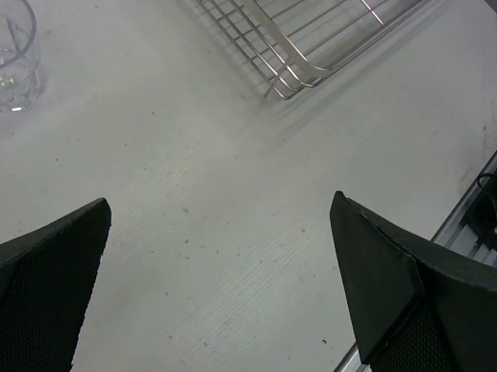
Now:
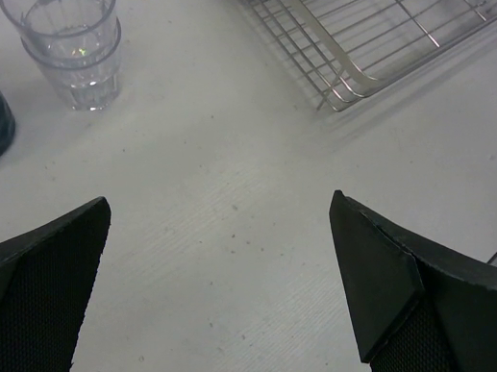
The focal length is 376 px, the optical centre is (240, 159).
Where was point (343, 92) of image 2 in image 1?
[289, 78]
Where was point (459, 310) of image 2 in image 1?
on the gripper
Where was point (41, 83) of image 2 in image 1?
out of view
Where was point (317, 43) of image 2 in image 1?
[258, 27]
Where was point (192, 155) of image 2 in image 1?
[135, 157]
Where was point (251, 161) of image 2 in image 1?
[199, 159]
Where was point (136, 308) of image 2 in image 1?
[87, 331]
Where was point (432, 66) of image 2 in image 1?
[376, 43]
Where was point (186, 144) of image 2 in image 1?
[127, 146]
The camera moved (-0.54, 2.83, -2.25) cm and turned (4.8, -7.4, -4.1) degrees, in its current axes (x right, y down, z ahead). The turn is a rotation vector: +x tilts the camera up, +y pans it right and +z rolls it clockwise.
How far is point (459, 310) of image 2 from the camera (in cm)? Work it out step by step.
Match in image 1: it moves with the camera, so can't triangulate
Depth: about 6.9 cm
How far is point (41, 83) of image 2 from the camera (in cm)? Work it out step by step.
Match in image 1: out of view, so can't triangulate
Depth: about 39.5 cm
